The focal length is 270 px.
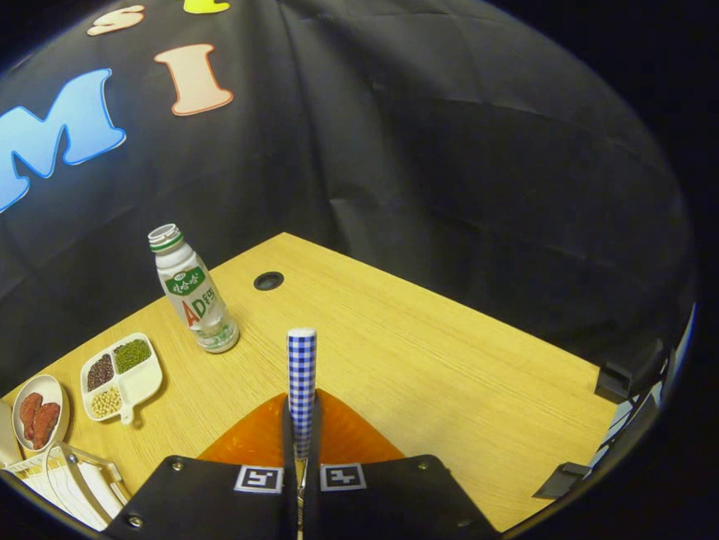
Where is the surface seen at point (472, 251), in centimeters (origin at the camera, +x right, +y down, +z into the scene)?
(29.0, -5.7, 64.5)

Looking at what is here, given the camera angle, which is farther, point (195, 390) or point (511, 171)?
point (511, 171)

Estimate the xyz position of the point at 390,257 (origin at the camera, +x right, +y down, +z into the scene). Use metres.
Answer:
(0.093, -0.044, 0.805)

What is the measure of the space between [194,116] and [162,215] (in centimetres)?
29.9

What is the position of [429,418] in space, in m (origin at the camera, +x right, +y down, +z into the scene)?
(0.085, 0.176, 0.242)

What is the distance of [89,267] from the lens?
0.36 meters

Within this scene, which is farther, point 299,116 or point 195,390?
point 299,116

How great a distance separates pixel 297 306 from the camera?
402 mm

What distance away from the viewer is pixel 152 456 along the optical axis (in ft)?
0.53

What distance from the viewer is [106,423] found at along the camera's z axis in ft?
0.58

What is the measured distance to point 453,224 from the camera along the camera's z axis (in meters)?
0.64

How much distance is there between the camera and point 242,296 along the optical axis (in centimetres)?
42.5

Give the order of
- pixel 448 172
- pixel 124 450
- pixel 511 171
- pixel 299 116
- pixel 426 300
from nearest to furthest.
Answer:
pixel 124 450
pixel 426 300
pixel 511 171
pixel 448 172
pixel 299 116

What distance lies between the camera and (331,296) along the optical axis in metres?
0.42

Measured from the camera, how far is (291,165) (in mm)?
717

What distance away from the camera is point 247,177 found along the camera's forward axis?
2.084ft

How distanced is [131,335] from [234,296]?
201 mm

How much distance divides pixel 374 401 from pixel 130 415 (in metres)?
0.30

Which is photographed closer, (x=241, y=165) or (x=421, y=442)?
(x=421, y=442)

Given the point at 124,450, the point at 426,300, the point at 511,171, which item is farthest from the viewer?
the point at 511,171

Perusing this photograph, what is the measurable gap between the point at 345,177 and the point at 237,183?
299 millimetres

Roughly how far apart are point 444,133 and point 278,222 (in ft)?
1.77

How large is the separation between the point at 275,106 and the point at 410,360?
78.3 cm
